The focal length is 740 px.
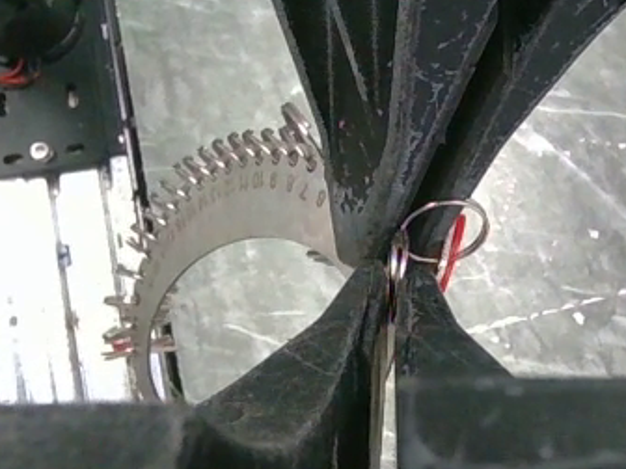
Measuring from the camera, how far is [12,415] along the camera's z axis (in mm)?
37

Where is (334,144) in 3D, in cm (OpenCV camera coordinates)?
(0.5, -1.9, 15.5)

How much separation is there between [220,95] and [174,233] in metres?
0.268

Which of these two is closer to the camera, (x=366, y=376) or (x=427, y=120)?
(x=366, y=376)

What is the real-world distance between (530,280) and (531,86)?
0.374m

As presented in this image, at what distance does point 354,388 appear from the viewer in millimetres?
89

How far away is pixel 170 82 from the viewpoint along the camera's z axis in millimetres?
488

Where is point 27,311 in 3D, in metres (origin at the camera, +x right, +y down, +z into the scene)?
(-0.164, 0.044, 0.459)

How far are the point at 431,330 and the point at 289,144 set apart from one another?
0.322 feet

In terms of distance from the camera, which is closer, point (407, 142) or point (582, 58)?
point (407, 142)

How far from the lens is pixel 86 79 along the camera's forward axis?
0.476 m

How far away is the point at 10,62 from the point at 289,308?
225mm

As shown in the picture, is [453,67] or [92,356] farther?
[92,356]

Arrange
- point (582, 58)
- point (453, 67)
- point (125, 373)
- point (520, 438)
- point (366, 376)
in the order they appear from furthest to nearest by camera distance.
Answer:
point (582, 58), point (125, 373), point (453, 67), point (366, 376), point (520, 438)

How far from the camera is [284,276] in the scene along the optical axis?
1.538 feet

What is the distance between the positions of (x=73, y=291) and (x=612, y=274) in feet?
1.127

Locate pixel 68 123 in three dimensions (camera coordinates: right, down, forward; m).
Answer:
(-0.147, -0.068, 0.470)

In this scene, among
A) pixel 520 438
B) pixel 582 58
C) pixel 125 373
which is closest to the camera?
pixel 520 438

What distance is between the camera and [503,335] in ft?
1.537

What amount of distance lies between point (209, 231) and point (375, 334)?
12.4 centimetres

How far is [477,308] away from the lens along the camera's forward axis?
471 mm

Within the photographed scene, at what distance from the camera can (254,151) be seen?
20.2cm

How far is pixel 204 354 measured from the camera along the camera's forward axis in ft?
1.506
